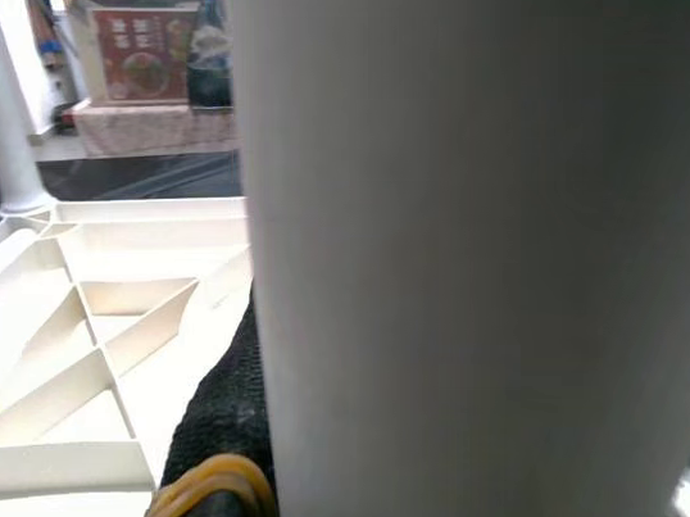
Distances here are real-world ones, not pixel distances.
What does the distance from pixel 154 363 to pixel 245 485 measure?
1.047 feet

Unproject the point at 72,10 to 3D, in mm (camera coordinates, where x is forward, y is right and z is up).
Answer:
(1031, -547, 498)

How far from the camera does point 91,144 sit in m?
1.09

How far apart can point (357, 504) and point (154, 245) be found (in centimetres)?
49.9

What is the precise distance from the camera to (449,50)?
0.129 ft

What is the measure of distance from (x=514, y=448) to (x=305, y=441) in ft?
0.08

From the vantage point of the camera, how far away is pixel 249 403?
0.230 feet

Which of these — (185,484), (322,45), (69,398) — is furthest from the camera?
(69,398)

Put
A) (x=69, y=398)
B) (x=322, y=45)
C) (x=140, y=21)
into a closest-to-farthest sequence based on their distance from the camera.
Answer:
(x=322, y=45) → (x=69, y=398) → (x=140, y=21)

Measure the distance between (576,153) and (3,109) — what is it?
593 mm

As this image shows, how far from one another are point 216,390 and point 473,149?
49 millimetres

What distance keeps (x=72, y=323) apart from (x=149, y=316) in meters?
0.08

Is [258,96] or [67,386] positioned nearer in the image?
[258,96]

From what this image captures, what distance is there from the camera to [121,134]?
108.6 cm

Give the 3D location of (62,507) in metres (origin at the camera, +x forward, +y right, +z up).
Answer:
(0.279, -0.147, -0.129)

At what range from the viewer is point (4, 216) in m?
0.53

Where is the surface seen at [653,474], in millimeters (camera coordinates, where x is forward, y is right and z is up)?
(59, 35, -25)

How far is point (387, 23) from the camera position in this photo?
0.04 m

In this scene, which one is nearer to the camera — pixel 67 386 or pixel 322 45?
pixel 322 45

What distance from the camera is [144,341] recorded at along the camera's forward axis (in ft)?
1.22

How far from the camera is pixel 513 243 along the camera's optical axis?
0.04m

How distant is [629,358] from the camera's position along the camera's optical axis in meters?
0.05

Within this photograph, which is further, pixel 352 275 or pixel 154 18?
pixel 154 18
